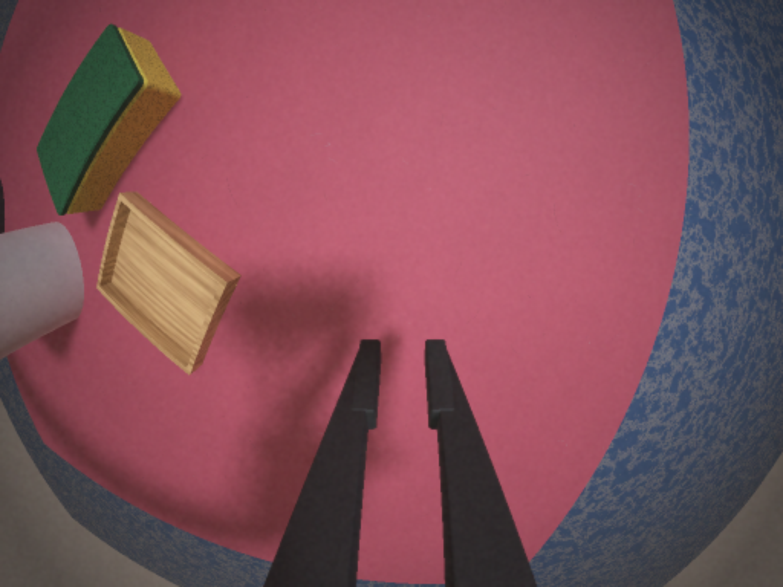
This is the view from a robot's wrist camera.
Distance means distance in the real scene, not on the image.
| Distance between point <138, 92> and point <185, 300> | 11.4 cm |
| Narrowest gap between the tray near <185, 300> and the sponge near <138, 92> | 1.7 cm |
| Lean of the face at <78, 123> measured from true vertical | 90° |
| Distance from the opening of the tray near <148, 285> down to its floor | 1.1 cm |
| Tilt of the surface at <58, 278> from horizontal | 90° |
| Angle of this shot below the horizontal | 73° |
